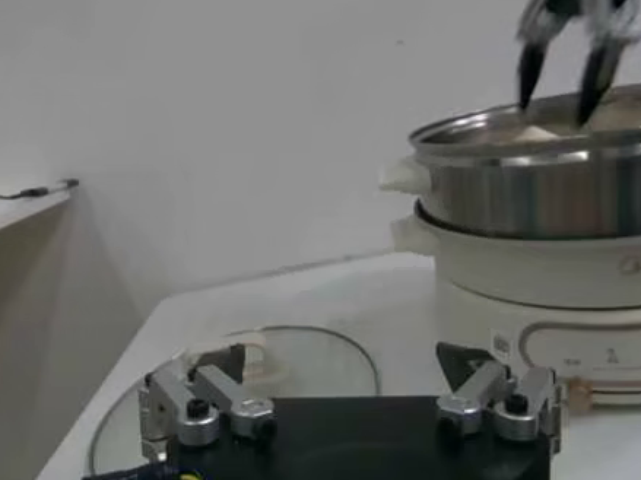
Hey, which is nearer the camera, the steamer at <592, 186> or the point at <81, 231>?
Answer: the steamer at <592, 186>
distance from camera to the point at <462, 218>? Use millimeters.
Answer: 392 mm
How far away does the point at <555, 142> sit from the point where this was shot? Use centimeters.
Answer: 32.3 cm
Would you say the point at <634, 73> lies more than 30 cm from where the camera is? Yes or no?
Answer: yes
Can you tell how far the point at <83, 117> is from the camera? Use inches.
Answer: 29.4 in
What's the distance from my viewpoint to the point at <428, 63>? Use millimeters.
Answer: 731 mm
